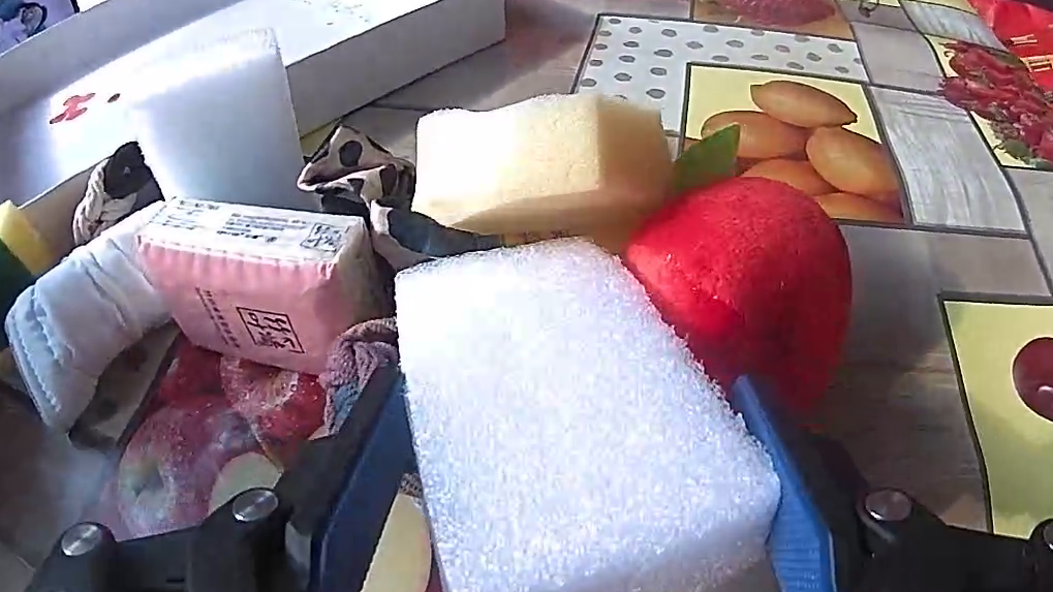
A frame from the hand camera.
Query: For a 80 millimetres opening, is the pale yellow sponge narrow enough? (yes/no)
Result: yes
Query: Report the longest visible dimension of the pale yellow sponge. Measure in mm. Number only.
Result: 64
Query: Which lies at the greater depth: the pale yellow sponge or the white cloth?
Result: white cloth
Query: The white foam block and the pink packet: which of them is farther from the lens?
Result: pink packet
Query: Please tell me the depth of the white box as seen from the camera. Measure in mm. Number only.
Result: 403
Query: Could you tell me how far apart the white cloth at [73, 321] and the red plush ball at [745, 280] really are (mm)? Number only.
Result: 202
